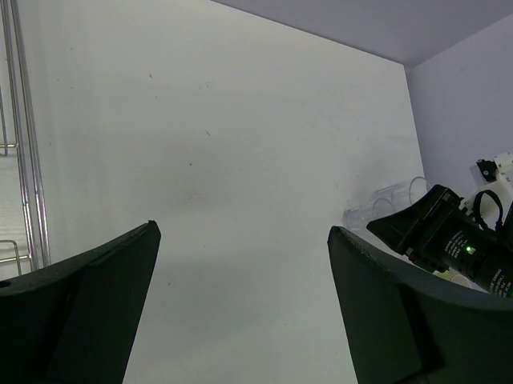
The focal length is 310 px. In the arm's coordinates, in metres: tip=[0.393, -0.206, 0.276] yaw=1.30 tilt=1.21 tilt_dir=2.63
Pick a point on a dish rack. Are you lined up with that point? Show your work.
Dish rack: pixel (24, 232)
Spot straight below the gripper: (130, 255)
Error right in the image ~ -0.106 m
Error up in the image ~ 0.018 m
Image right, in the arm's axes = (cos(yaw), sin(yaw)) = (cos(1.30), sin(1.30)) = (0.267, 0.964)
Image up, in the arm's axes = (-sin(yaw), cos(yaw)) = (-0.964, 0.267)
Move = error right * image right + error up * image up = -0.106 * (0.267, 0.964) + 0.018 * (-0.964, 0.267) = (-0.046, -0.097) m
New position = tip + move = (0.393, -0.206) + (-0.046, -0.097) = (0.347, -0.303) m
Distance to move = sqrt((-0.046)**2 + (-0.097)**2) = 0.107 m
Lined up (within 0.02 m)? 0.107 >= 0.02, so no
